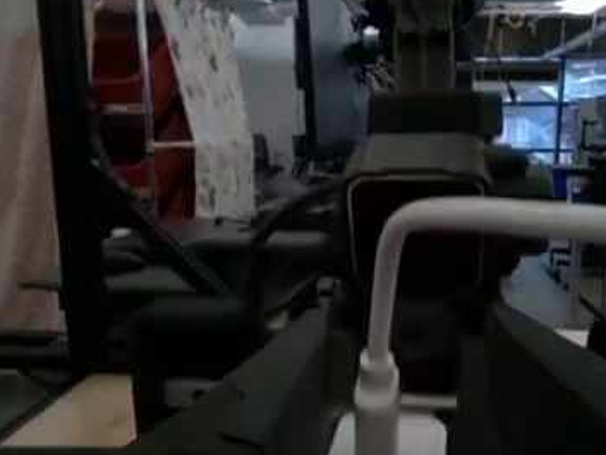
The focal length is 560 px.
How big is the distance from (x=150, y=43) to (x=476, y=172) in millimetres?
2066

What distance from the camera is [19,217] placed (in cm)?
198.7

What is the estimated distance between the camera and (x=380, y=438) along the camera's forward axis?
0.104 metres

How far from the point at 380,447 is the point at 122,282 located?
2.816ft

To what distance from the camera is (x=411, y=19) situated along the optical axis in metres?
0.374

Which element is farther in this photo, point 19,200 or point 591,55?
point 591,55

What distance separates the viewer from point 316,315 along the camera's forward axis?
9.9 cm

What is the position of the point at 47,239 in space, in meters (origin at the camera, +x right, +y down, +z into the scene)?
(-0.860, 0.041, 1.961)

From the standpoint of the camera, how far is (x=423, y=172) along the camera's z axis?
7.14 inches

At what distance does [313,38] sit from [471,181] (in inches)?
27.31

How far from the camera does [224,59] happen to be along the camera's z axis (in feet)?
8.182

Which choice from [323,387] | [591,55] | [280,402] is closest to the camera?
[280,402]

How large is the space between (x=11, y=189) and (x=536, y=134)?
4.255 metres

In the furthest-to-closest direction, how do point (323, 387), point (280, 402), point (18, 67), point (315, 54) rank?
point (18, 67) → point (315, 54) → point (323, 387) → point (280, 402)

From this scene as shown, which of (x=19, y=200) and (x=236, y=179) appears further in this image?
(x=236, y=179)

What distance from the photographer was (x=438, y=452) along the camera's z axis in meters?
0.113

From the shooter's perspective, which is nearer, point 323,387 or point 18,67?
point 323,387

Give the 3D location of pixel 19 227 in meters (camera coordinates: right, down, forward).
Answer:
(-0.964, 0.000, 1.990)

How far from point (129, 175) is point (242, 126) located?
72.4 centimetres

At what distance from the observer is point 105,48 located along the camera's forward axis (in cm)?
203.4

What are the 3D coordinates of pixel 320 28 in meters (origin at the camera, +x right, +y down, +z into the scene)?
(0.028, -0.298, 0.836)

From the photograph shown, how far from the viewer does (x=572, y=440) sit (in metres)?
0.067

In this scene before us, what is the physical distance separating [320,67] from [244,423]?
821mm
